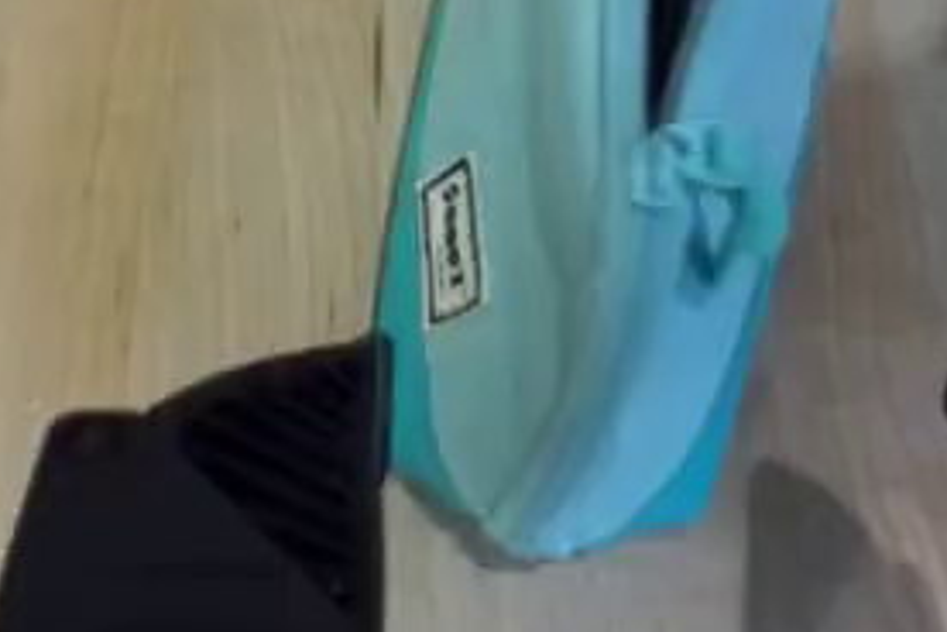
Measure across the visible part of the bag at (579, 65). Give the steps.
True size ≈ 7.9 cm
Opposite edges: (429, 32), (808, 117)
Size in the image = √((808 − 429)² + (117 − 32)²) = 388 px
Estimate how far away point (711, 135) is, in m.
0.211
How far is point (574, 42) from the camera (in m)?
0.218
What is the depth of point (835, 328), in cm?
30.0
